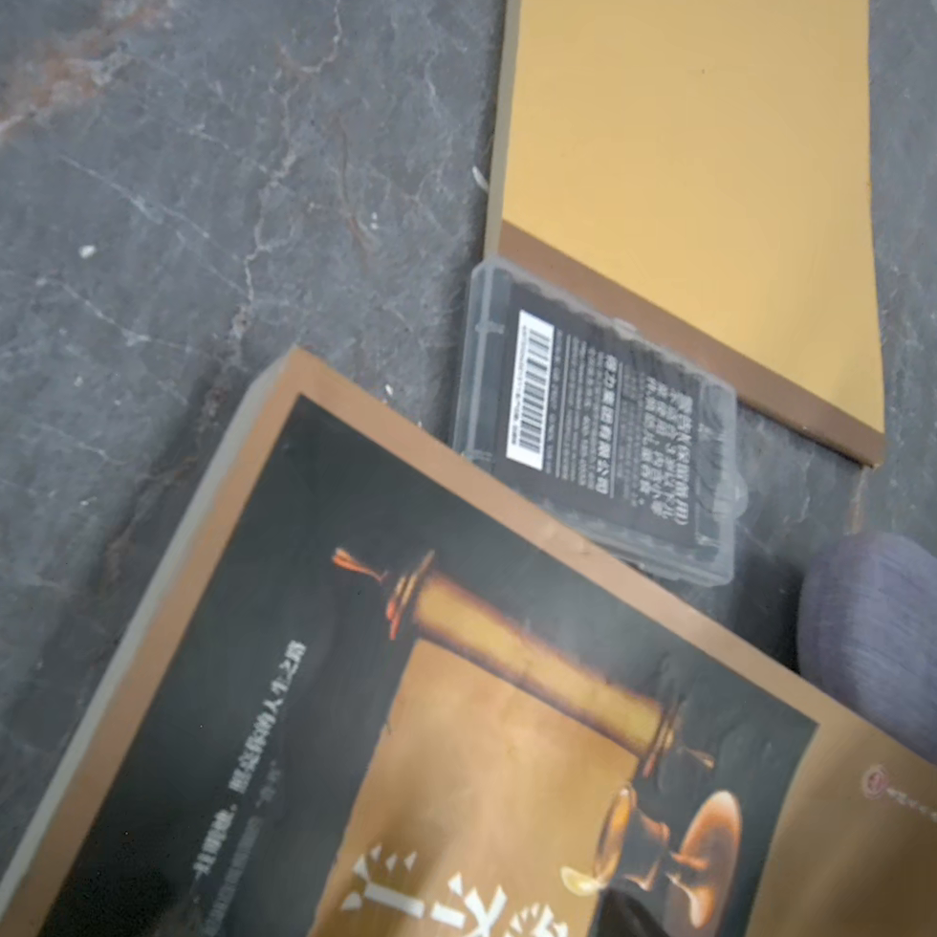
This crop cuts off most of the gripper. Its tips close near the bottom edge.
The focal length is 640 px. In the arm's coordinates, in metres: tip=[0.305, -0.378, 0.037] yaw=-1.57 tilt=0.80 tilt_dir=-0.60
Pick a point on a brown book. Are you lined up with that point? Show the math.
Brown book: pixel (421, 729)
Spot straight below the gripper: (359, 888)
Error right in the picture: about 0.011 m
Error up in the picture: about 0.024 m
Picture right, in the arm's axes = (cos(yaw), sin(yaw)) = (cos(-1.57), sin(-1.57)) = (0.001, -1.000)
Picture up, in the arm's axes = (-sin(yaw), cos(yaw)) = (1.000, 0.001)
Move = error right * picture right + error up * picture up = 0.011 * (0.001, -1.000) + 0.024 * (1.000, 0.001) = (0.024, -0.011) m
New position = tip + move = (0.305, -0.378) + (0.024, -0.011) = (0.329, -0.389) m
Length of the move = sqrt(0.024^2 + (-0.011)^2) = 0.026 m
Lined up (within 0.02 m)? 0.026 >= 0.02, so no
